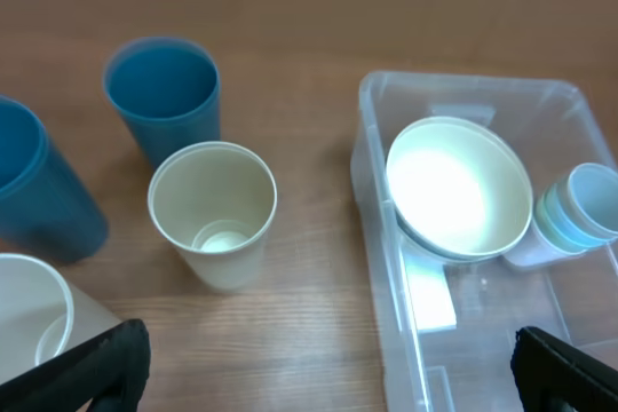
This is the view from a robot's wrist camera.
<question>Which border of the frame, left or right, lies furthest from the blue cup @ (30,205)?</question>
<answer>right</answer>
<question>Which way does the container @ (600,298) travel if it's shoved inward, toward the photo's middle, right or left?</question>
<answer>left</answer>
<question>Which way should the camera pan to bring the white bowl @ (460,187) to the middle of the frame: left or right?</question>
<answer>right</answer>
